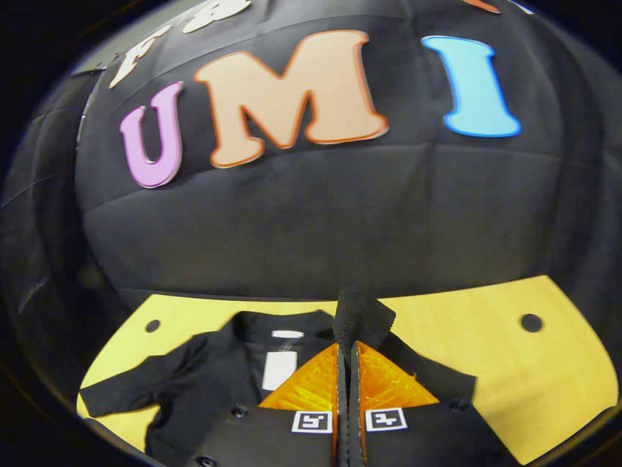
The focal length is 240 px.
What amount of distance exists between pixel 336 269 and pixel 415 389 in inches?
15.88

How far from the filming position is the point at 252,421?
5.5cm

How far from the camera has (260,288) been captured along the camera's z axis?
53.3 centimetres

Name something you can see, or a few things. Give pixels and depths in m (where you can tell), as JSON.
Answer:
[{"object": "yellow wood table", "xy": [535, 386]}, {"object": "white tag", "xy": [278, 370], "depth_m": 0.282}, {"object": "black cloth wall", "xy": [389, 218], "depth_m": 0.421}, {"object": "shirt", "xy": [222, 382], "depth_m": 0.260}]

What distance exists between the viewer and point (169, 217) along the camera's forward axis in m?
0.522

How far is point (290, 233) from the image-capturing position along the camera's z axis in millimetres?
471

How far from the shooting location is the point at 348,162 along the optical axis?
40.3cm

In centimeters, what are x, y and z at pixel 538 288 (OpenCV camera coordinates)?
(46.6, 10.9, 31.4)

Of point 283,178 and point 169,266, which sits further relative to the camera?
point 169,266

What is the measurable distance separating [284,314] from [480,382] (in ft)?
1.208

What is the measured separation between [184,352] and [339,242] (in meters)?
0.371

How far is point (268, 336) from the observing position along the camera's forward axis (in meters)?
0.357

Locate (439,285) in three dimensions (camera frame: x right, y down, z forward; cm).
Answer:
(26.4, 11.6, 43.5)

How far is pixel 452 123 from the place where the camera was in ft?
1.109

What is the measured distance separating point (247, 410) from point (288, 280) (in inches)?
17.73

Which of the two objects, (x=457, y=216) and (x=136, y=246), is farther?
(x=136, y=246)

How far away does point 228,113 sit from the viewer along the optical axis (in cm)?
40.4

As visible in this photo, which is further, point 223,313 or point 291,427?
point 223,313
